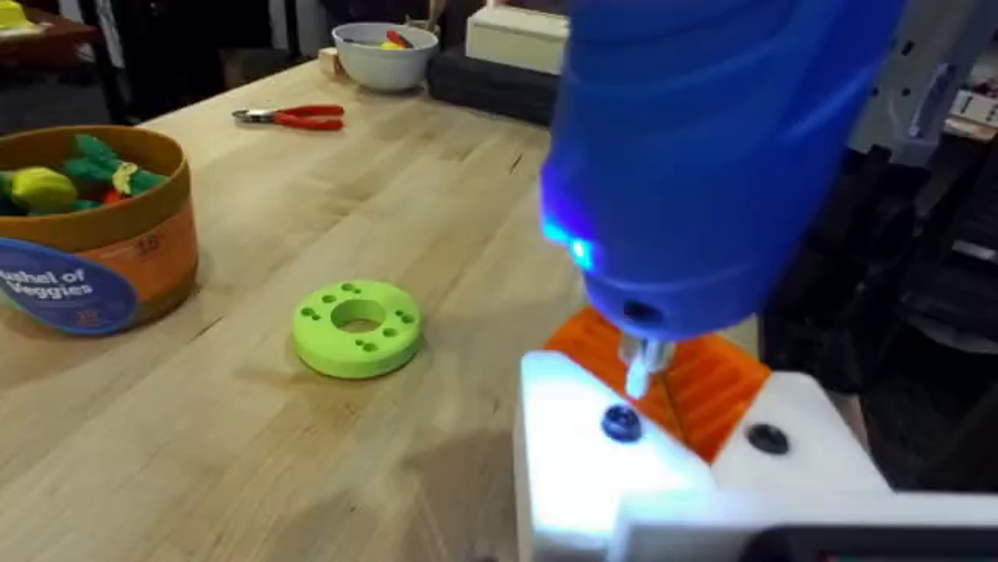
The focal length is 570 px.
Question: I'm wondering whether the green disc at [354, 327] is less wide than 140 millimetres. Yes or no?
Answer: Yes

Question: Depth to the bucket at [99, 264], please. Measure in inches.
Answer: 13.6 inches

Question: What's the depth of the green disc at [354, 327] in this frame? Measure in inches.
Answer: 16.2 inches

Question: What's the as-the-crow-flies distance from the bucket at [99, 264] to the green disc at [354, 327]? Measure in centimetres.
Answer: 16.0 centimetres

